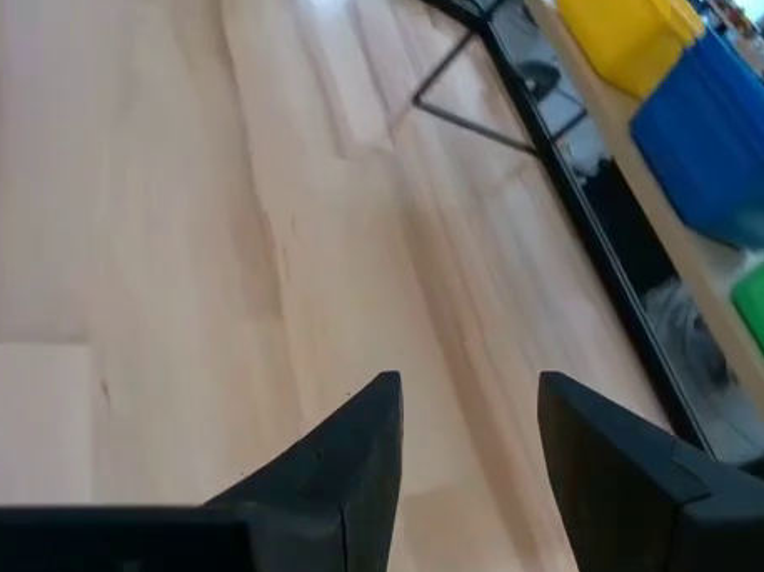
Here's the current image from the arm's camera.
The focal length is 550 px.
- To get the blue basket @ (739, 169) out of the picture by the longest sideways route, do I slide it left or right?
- Left
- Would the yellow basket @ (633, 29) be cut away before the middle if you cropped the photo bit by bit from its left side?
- No
